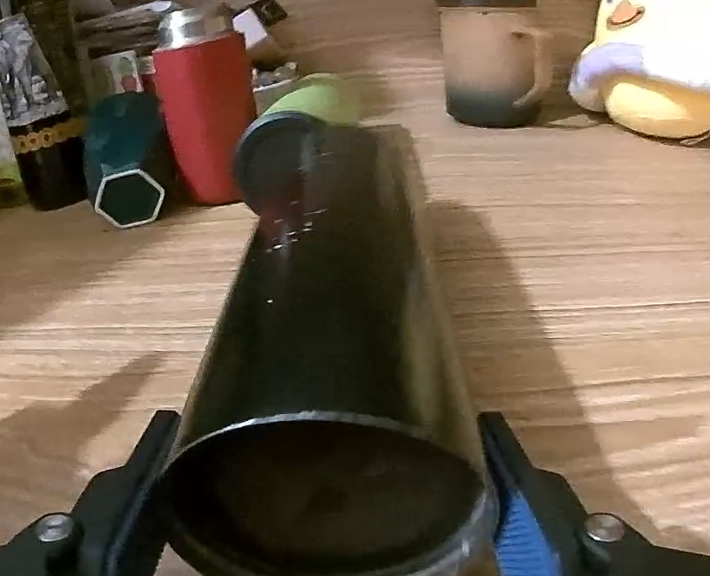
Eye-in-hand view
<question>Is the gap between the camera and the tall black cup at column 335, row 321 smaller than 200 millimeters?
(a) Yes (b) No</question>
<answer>a</answer>
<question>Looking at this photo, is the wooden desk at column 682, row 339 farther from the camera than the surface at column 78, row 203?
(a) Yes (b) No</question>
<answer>b</answer>
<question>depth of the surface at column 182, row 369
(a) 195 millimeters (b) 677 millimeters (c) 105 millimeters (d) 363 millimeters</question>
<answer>a</answer>
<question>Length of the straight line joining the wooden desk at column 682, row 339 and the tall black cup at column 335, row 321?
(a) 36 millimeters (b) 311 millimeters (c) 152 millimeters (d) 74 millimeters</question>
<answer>c</answer>
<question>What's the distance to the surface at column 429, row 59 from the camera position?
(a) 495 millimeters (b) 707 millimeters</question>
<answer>a</answer>
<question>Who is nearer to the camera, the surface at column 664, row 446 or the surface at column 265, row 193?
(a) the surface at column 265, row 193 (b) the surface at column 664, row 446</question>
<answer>b</answer>
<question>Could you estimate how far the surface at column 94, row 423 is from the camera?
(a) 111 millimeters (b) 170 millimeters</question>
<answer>b</answer>
